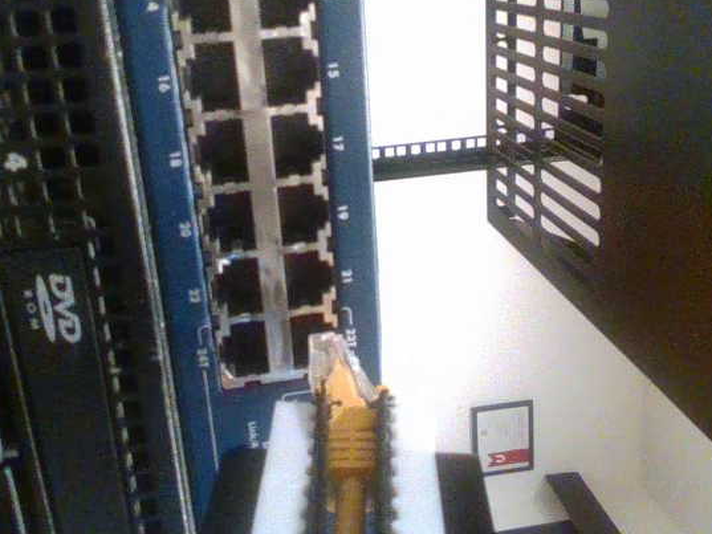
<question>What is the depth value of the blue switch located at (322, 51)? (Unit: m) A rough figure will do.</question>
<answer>0.15 metres</answer>
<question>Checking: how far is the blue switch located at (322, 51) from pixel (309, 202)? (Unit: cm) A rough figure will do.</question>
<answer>3 centimetres</answer>
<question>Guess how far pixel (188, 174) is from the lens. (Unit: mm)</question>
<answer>154 millimetres</answer>
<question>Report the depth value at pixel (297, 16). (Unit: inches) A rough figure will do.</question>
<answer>6 inches</answer>
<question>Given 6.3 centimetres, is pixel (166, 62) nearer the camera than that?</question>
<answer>no</answer>
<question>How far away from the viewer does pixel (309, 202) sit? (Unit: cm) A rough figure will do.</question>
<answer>16 centimetres</answer>
